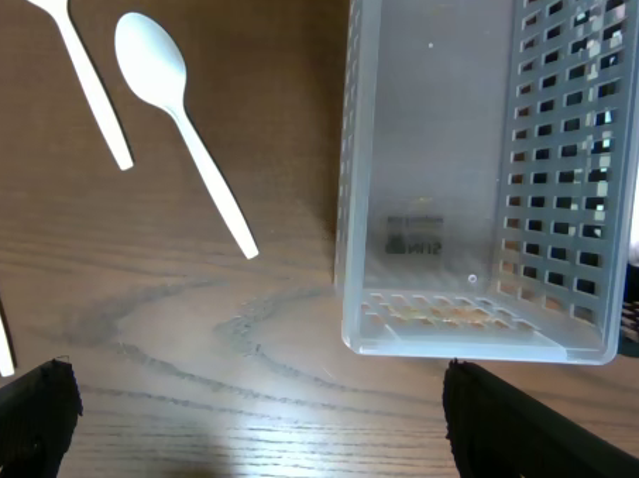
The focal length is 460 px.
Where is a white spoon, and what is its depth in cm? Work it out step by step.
Location: (150, 61)
Edges: (127, 14), (248, 257)
Apparent size = √((248 − 127)² + (257 − 14)²) = 271 px
Actual size ≈ 16.8 cm
Depth = focal length × actual size ÷ apparent size = 460 × 16.8 ÷ 271 = 28.5 cm
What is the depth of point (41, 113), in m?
0.282
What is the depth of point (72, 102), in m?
0.282
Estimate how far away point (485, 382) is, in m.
0.081
